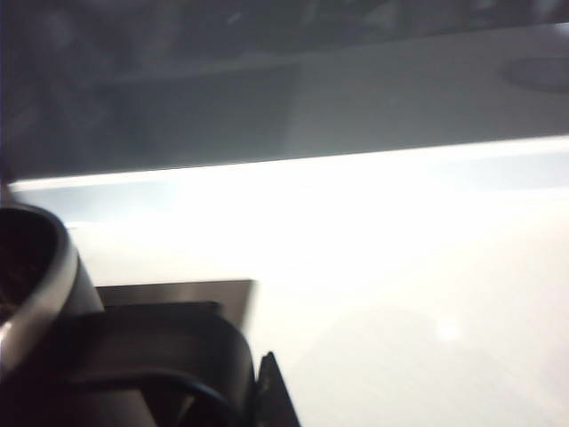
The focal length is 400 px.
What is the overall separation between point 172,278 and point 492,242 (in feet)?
0.945

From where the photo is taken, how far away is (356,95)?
37.9 centimetres

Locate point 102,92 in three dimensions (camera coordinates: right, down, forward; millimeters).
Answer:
(-181, -116, 394)

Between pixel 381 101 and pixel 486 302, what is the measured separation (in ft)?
0.648

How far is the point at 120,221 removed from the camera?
45.2 cm

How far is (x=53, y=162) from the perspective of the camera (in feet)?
1.444

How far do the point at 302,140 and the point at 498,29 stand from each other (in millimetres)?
193

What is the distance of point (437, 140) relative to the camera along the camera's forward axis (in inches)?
15.66

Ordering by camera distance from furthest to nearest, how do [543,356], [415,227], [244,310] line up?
1. [415,227]
2. [244,310]
3. [543,356]

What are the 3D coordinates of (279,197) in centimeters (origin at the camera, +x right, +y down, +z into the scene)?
(-1.0, -1.6, 42.2)

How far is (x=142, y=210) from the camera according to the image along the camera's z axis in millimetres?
441

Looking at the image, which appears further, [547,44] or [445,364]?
[547,44]

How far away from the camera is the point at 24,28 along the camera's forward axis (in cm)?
36.3

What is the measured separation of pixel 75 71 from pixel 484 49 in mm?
372

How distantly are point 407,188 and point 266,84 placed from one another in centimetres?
17.2

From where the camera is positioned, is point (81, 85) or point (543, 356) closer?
point (543, 356)

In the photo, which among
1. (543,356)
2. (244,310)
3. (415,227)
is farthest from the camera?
(415,227)

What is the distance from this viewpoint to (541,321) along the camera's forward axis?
282mm

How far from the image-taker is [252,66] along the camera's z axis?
1.216 ft

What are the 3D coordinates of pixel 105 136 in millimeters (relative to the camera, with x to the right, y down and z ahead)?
(-190, -78, 420)

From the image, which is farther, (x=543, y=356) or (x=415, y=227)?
(x=415, y=227)

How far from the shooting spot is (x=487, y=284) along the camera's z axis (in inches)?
12.50

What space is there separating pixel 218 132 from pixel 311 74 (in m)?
0.110
